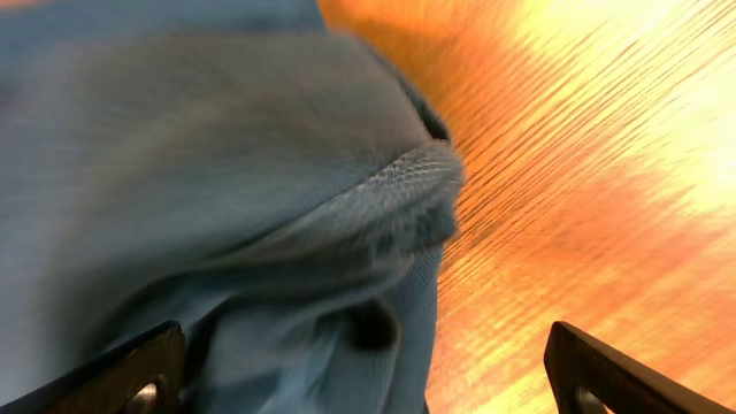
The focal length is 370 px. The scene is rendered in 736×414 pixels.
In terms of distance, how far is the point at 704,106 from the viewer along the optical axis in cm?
14.9

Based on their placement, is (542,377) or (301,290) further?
(542,377)

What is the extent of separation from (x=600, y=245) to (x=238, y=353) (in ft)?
0.53

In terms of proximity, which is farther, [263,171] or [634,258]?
[634,258]

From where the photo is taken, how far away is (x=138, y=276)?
152mm

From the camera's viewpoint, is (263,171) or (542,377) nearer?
(263,171)

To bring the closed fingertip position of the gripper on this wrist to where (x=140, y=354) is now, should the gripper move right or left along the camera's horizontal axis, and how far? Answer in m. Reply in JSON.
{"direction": "left", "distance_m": 0.046}

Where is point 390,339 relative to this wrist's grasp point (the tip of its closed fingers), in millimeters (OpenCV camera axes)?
(10, 23, 64)

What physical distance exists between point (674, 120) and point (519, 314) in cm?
10.3

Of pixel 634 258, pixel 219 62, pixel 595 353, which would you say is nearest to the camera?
pixel 595 353

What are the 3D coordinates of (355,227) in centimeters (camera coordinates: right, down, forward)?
(-0.5, 0.7, 14.2)

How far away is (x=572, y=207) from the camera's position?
0.16 m

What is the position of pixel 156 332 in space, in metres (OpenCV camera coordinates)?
(-0.048, 0.029, 0.084)

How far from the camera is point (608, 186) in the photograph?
157mm

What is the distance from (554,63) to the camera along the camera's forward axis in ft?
0.48

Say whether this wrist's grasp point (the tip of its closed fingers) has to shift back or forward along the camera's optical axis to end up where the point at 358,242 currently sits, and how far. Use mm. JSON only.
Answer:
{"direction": "forward", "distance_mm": 49}

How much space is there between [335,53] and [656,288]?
6.75 inches

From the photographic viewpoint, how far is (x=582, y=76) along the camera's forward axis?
148mm

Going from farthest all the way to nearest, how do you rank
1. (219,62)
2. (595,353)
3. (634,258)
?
(634,258) > (219,62) > (595,353)

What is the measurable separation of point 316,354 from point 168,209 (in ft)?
0.28

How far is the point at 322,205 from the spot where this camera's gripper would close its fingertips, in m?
0.06

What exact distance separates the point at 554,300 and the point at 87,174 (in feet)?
0.67

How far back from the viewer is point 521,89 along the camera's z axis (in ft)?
0.49

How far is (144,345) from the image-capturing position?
7.8 cm

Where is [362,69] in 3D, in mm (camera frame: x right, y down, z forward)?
(-2, -51, 138)

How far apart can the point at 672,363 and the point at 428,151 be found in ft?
0.51

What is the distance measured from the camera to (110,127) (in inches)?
5.59
